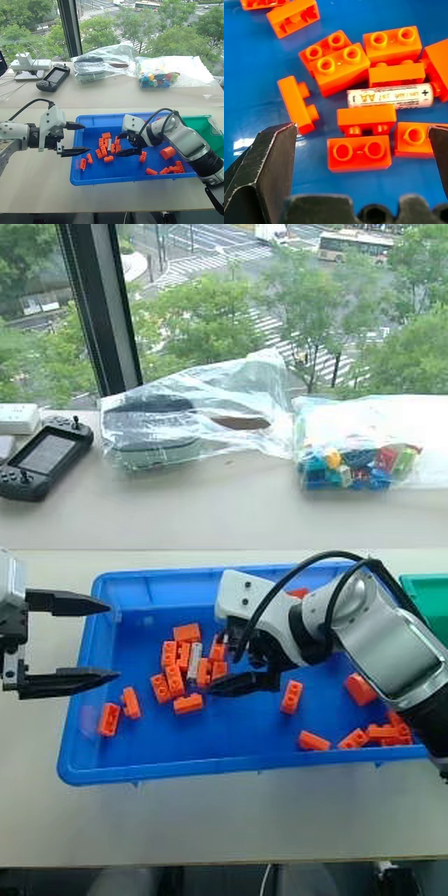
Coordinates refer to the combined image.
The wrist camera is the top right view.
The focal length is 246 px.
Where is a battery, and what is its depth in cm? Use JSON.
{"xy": [389, 95], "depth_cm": 13.3}
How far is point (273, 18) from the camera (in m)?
0.150
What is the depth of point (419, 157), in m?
0.132
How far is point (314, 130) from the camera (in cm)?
14.1
